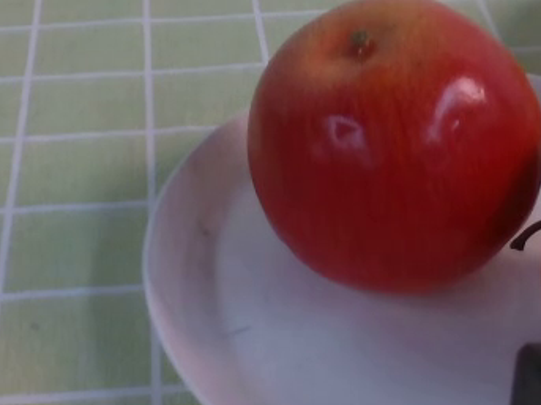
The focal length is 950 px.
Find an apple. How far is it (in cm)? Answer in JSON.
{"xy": [396, 131], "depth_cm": 22.7}
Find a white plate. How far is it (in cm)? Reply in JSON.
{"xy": [365, 397], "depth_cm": 25.5}
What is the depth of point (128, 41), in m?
0.398
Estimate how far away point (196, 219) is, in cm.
30.2
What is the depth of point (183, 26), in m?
0.406
